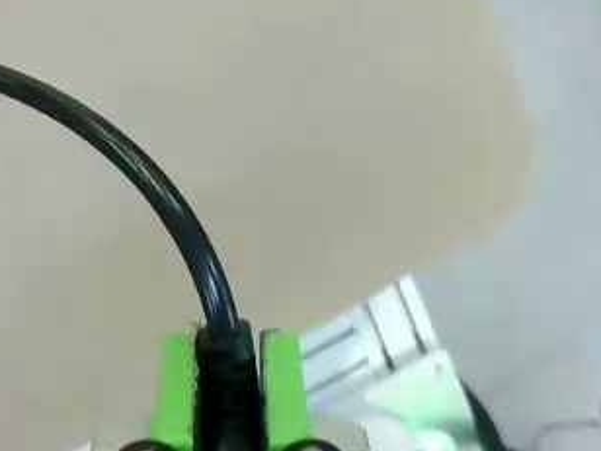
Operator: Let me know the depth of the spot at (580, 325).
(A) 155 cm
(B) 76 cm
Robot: A
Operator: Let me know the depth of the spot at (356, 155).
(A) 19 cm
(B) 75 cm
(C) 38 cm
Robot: C
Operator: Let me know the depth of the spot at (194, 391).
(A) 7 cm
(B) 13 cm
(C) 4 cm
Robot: B
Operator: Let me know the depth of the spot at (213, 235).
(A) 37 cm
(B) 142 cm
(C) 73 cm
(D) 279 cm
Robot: A
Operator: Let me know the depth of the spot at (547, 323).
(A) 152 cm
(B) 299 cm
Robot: A
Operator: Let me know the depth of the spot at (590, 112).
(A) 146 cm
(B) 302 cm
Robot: A
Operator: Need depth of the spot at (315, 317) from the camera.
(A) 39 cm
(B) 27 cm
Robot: A
